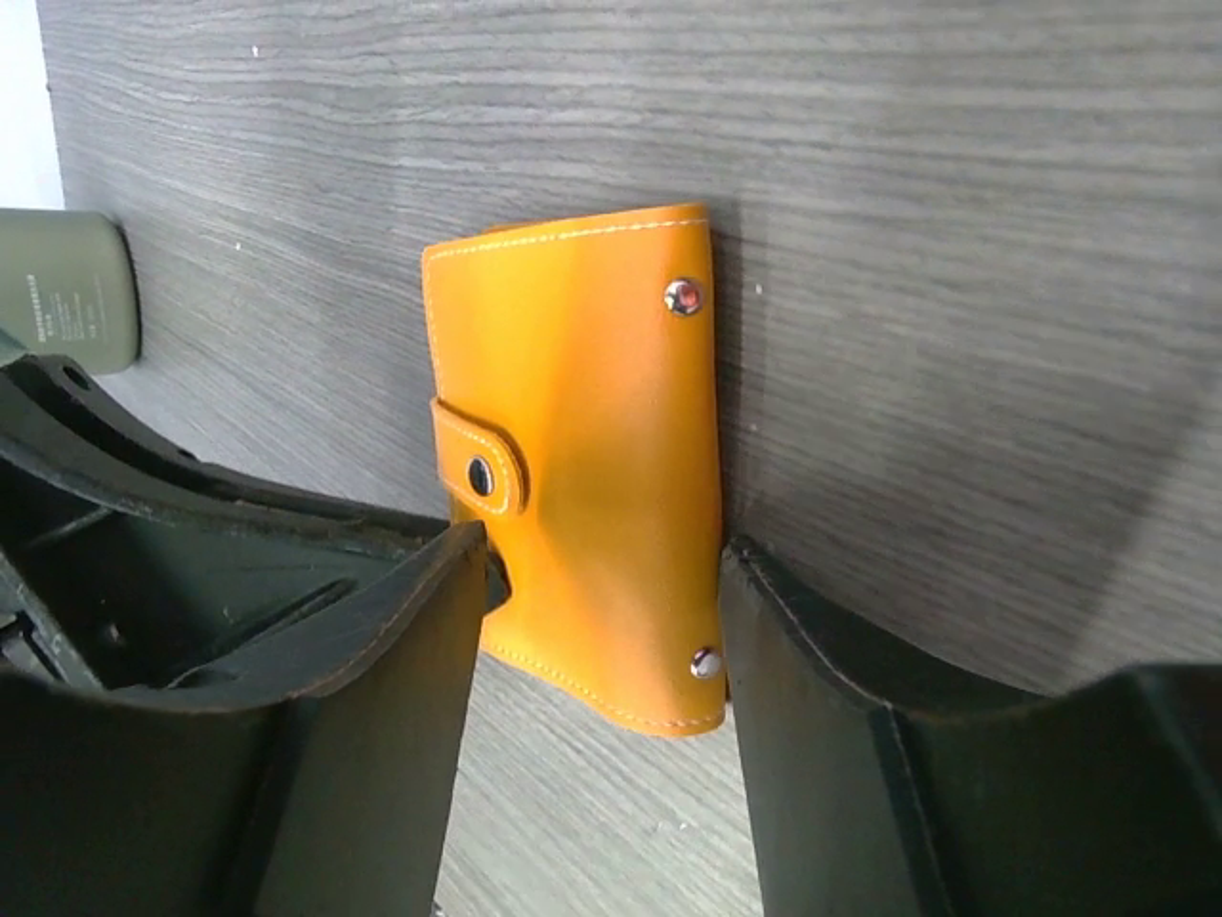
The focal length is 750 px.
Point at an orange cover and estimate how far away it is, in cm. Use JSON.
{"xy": [575, 383], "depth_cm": 14.6}
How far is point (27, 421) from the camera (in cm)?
14.3
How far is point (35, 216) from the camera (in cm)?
37.0
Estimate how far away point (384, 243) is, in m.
0.219
